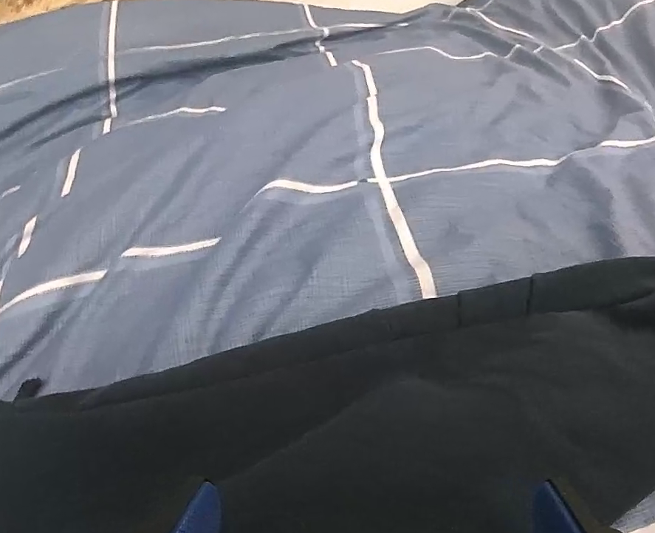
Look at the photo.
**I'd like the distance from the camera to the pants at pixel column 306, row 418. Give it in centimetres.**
17.0 cm.

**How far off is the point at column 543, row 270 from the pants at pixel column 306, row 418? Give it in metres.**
approx 0.177 m

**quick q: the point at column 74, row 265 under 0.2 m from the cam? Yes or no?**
no

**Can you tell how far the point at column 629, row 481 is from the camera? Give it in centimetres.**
The point at column 629, row 481 sits about 13.1 cm away.

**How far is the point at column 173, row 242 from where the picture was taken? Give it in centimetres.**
Estimated at 30.8 cm.

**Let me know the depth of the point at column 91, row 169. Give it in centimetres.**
About 41.0 cm.

